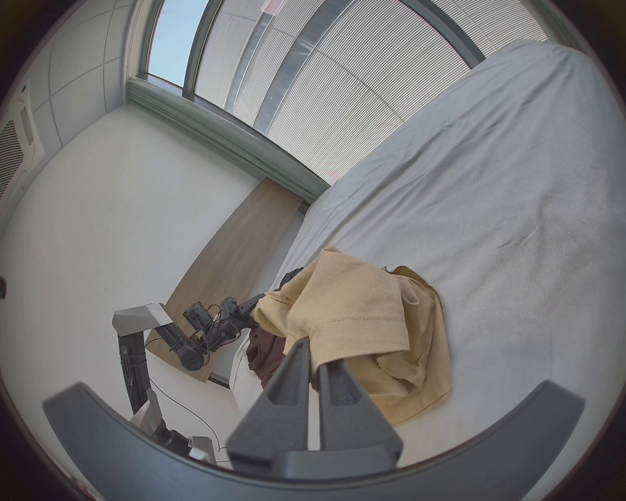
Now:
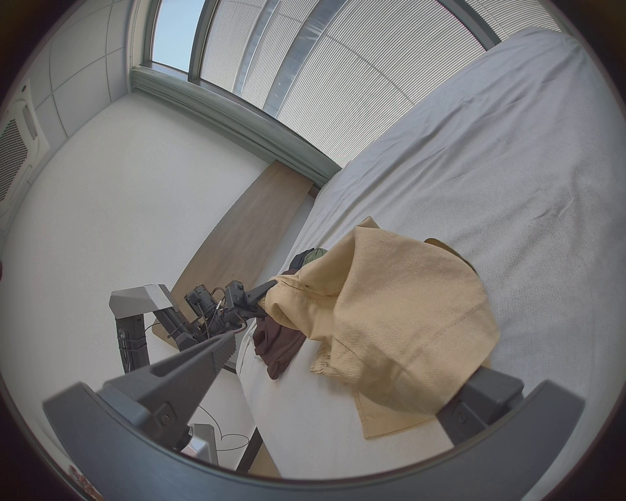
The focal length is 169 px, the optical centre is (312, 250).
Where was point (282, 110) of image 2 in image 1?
[272, 125]
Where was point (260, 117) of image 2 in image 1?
[251, 135]
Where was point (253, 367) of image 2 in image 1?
[246, 382]
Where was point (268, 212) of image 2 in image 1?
[258, 229]
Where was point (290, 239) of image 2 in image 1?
[281, 256]
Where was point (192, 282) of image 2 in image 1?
[186, 298]
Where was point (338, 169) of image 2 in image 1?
[327, 187]
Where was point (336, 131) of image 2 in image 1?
[325, 150]
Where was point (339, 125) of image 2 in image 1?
[328, 144]
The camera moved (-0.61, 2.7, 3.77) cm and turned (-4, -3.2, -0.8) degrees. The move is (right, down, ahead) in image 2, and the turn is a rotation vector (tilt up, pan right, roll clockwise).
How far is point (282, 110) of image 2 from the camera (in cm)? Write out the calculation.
In image 1: (272, 125)
Lens distortion: too large to triangulate
Depth by eye ~ 107.2 cm
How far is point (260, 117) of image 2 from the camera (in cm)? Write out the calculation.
In image 1: (251, 135)
Lens distortion: too large to triangulate
Depth by eye ~ 103.6 cm
